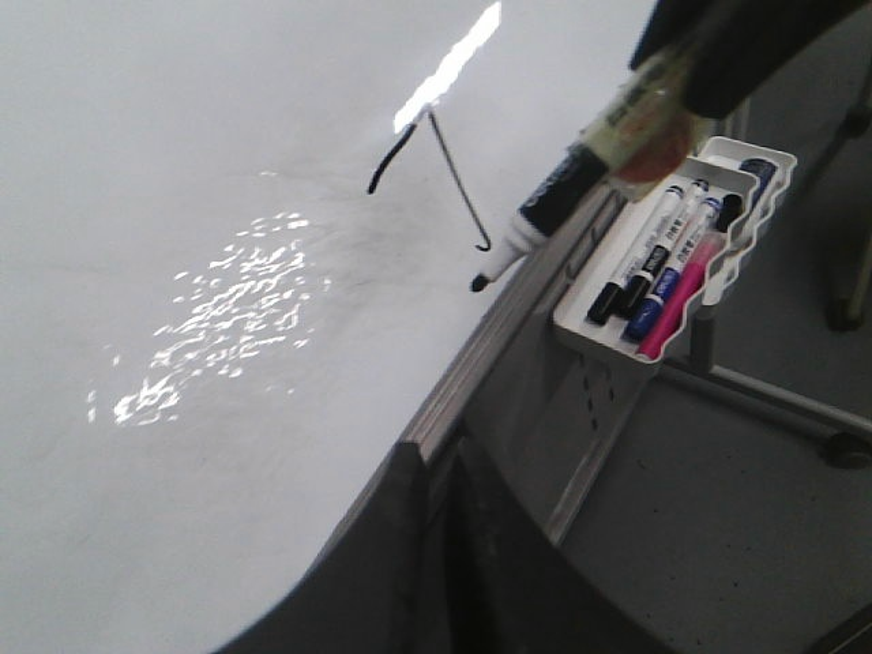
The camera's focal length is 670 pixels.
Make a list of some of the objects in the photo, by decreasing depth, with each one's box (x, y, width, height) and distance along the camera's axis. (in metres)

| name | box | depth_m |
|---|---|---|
| white plastic tray | [553, 138, 243, 238] | 0.682 |
| black marker | [617, 180, 91, 139] | 0.510 |
| pink marker | [636, 232, 90, 128] | 0.506 |
| blue marker | [624, 198, 98, 143] | 0.497 |
| whiteboard | [0, 0, 651, 654] | 0.279 |
| black marker | [471, 46, 218, 246] | 0.195 |

